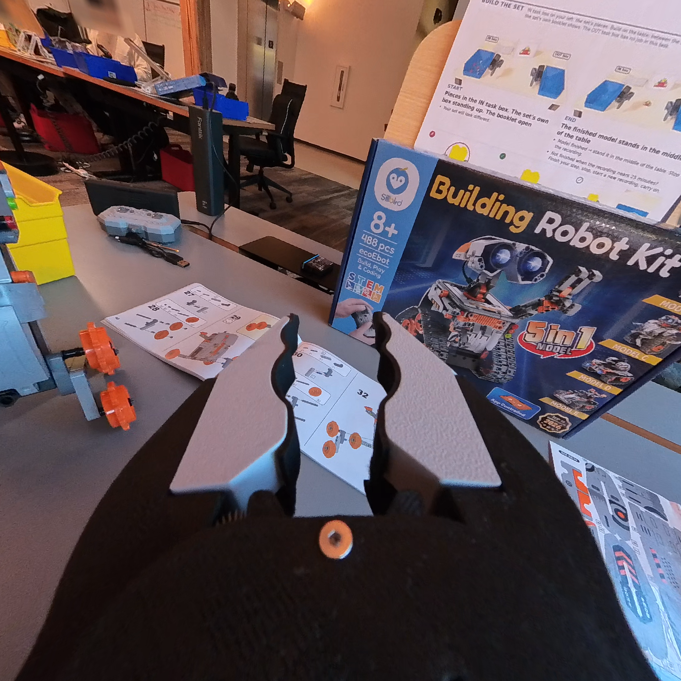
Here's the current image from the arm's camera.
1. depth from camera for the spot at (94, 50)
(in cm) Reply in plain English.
The spot at (94, 50) has a depth from the camera of 220.7 cm.
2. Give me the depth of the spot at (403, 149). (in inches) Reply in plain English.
The spot at (403, 149) is at a depth of 10.2 in.
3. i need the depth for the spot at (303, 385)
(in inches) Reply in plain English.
Measured from the camera, the spot at (303, 385) is 12.0 in away.
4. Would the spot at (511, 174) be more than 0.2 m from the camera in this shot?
yes
